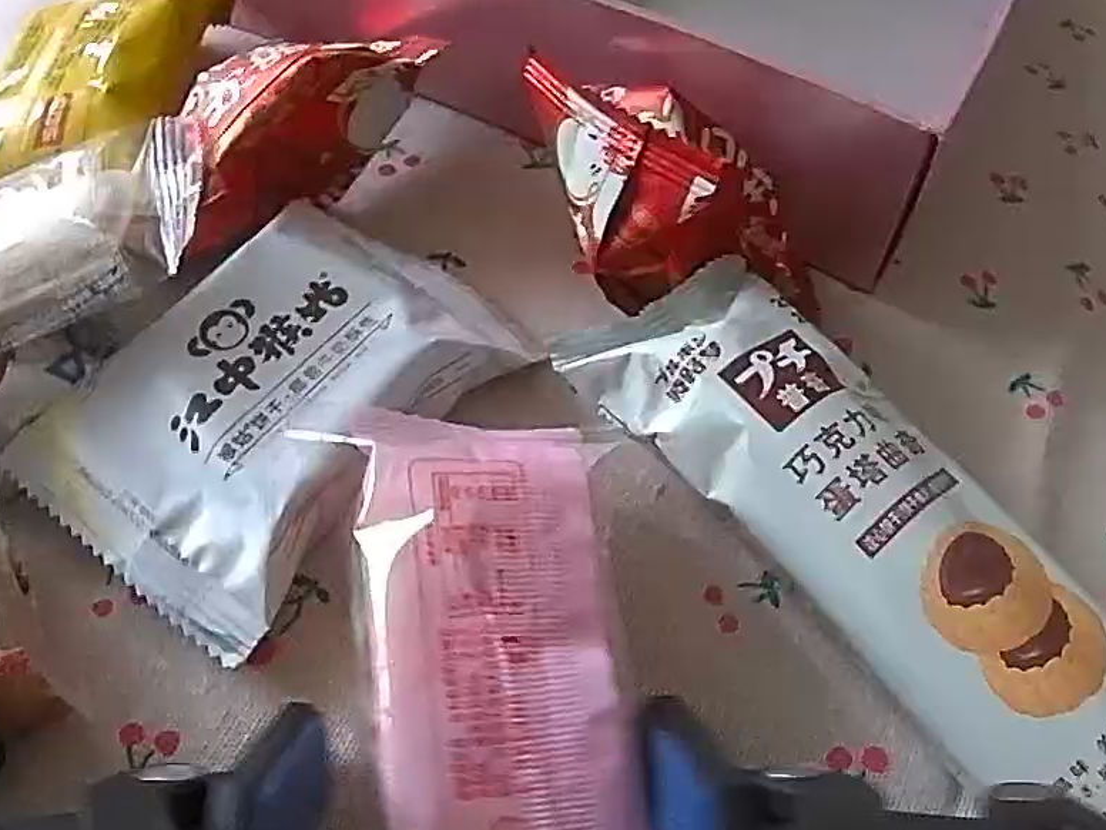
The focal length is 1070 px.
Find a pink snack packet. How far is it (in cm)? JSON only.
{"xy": [502, 628], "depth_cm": 13.0}
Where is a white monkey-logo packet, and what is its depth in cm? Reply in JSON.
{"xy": [260, 428], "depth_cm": 17.9}
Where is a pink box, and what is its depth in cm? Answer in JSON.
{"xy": [630, 14], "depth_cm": 19.3}
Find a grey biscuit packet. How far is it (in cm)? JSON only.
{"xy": [887, 514], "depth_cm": 15.6}
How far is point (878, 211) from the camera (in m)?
0.197
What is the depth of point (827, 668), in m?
0.169
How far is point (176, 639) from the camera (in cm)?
17.4
